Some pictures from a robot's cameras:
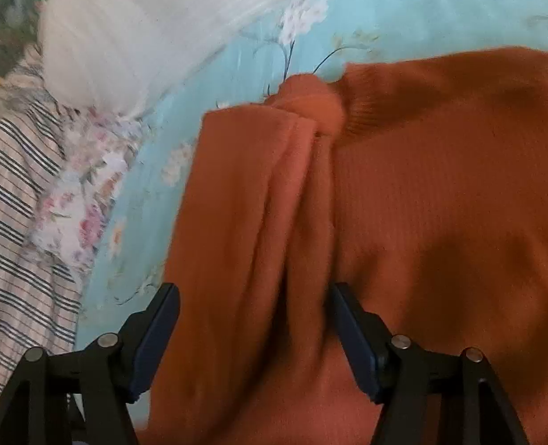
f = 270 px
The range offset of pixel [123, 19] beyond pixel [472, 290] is 18.5 cm.
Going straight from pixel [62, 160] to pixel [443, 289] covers 83.5 cm.
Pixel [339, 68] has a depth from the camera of 19.0 cm.
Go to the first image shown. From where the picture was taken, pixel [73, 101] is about 51.1 cm away.
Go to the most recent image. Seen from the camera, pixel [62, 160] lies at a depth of 57.7 cm.
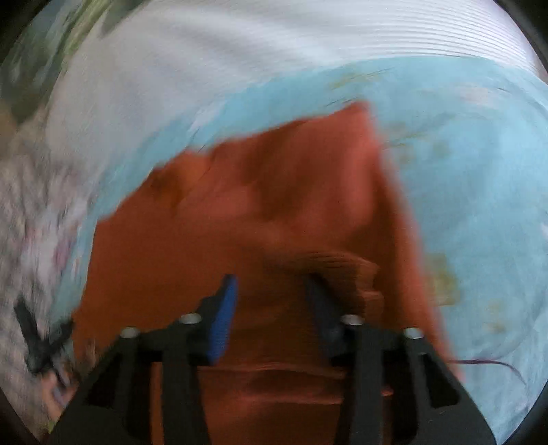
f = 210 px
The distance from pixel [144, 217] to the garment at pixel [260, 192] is 18.8 cm.
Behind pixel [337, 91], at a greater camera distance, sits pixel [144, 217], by 5.0 cm.
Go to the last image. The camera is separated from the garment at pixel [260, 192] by 17.8 cm.
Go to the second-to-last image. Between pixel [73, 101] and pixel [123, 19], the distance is 38.2 cm.
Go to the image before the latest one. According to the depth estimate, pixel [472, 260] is 9.1 cm from the camera.
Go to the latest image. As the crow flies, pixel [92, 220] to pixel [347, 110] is 60.7 cm.
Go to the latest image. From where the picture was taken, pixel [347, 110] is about 14.6 cm away.
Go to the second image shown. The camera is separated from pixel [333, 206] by 12.9 cm.
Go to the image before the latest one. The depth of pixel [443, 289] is 9.8 cm.
